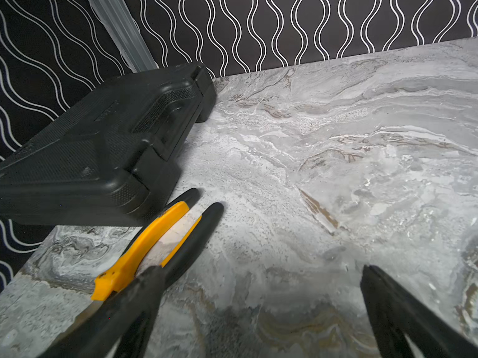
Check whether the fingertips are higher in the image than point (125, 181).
no
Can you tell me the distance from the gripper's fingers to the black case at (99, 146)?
21.8 centimetres
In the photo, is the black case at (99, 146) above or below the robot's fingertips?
above
